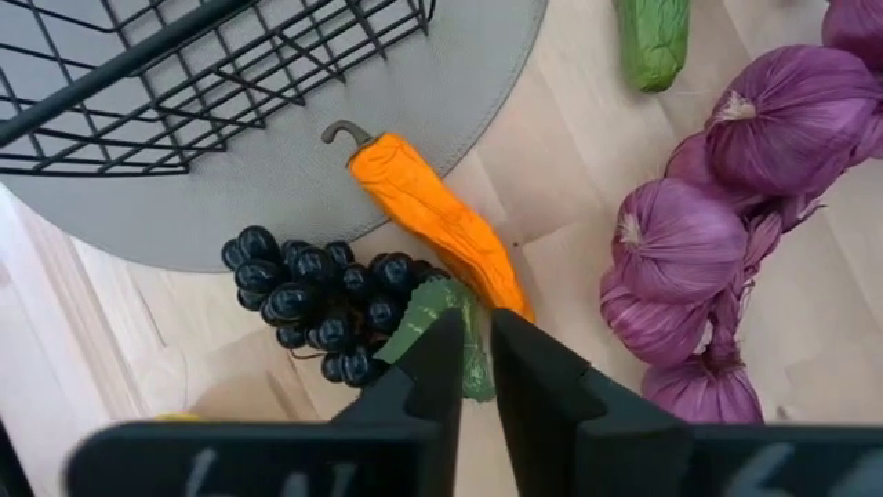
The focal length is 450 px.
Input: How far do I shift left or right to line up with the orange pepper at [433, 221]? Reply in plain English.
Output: Laterally, the orange pepper at [433, 221] lies away from the gripper tips by 14 mm to the left.
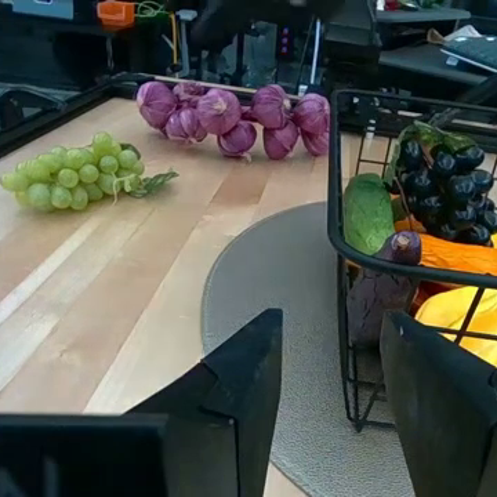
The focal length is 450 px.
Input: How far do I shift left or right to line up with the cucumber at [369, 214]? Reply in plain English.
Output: Laterally, the cucumber at [369, 214] lies away from the gripper tips by 43 mm to the right.
